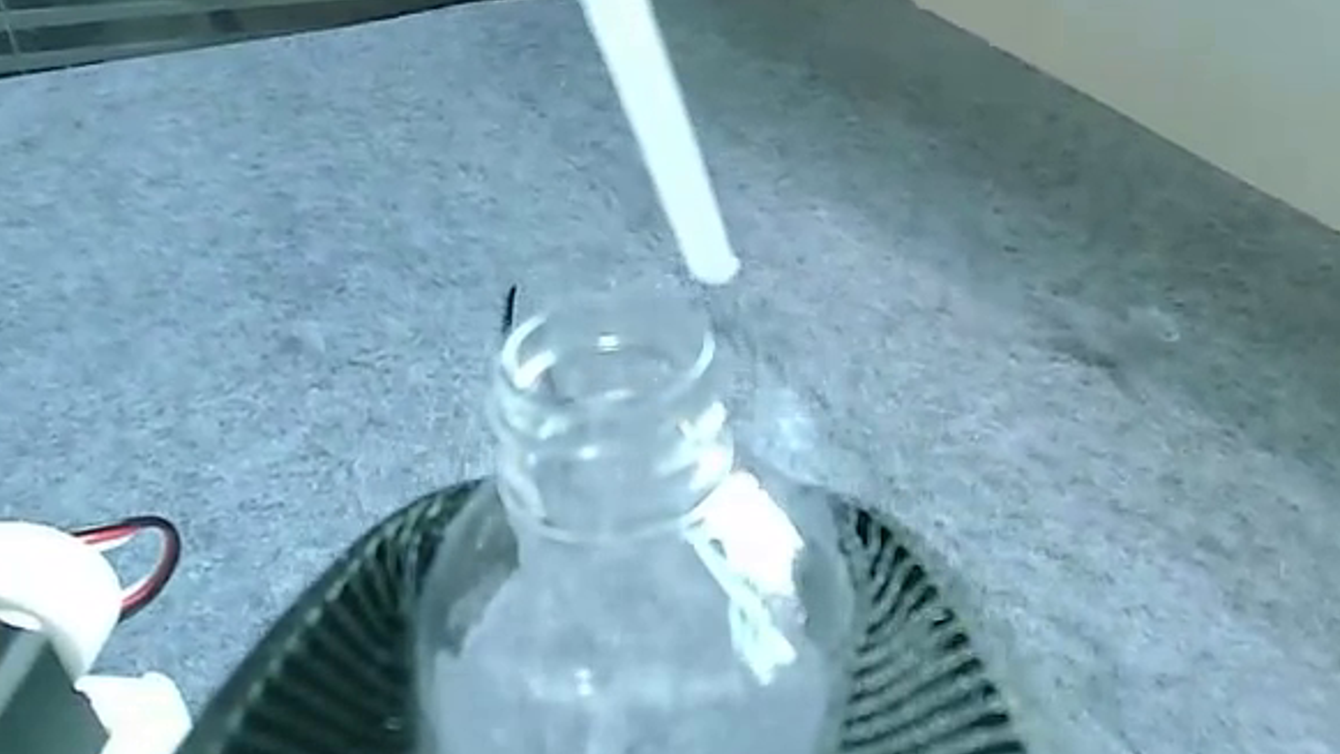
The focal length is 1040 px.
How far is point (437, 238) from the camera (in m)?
0.441
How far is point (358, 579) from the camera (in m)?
0.102
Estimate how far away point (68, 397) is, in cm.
35.1
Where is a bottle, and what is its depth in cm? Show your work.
Position in the image: (635, 605)
Opposite edges: (425, 576), (847, 576)
Span in the image = 847 − 425 = 422 px
True span ≈ 4.3 cm
Distance from the camera = focal length × true span ÷ span in the image = 1040 × 4.3 ÷ 422 = 10.6 cm
